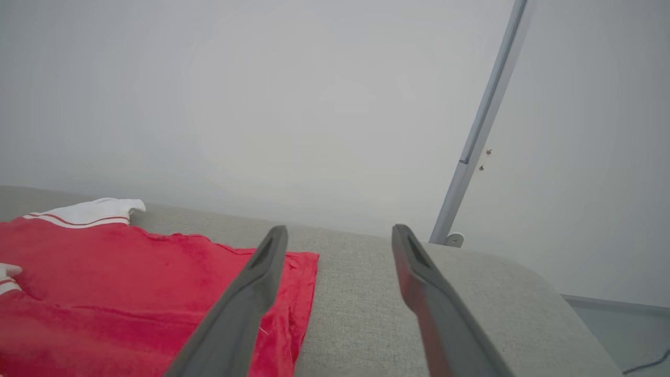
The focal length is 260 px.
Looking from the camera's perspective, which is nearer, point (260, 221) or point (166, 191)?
point (260, 221)

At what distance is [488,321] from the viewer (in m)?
0.292

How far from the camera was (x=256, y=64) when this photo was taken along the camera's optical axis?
466mm

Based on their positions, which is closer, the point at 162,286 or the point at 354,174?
the point at 162,286

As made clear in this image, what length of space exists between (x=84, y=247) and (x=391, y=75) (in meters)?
0.530

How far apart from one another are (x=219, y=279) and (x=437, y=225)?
1.786 ft

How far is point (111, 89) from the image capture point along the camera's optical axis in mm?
490

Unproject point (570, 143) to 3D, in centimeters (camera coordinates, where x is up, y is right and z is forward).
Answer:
(10.2, 53.7, 56.9)

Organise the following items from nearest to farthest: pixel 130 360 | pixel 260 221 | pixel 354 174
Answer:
pixel 130 360 < pixel 260 221 < pixel 354 174

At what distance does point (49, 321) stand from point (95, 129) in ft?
1.540

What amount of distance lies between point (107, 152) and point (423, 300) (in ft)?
2.364

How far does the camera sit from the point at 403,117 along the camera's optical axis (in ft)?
1.676

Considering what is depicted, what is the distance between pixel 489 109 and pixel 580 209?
0.399m

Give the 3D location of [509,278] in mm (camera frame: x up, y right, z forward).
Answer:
(-136, 262, 381)

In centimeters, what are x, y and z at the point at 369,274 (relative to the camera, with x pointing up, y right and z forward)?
(-11.2, 4.6, 33.3)

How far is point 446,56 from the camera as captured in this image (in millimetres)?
460

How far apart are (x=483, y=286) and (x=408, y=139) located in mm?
301

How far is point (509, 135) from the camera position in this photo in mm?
566

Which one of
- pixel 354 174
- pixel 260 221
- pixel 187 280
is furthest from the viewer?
pixel 354 174

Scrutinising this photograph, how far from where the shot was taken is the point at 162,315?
238 millimetres

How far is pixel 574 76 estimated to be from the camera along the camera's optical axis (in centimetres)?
50.6

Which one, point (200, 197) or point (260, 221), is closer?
point (260, 221)

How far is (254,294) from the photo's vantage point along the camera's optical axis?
0.260ft
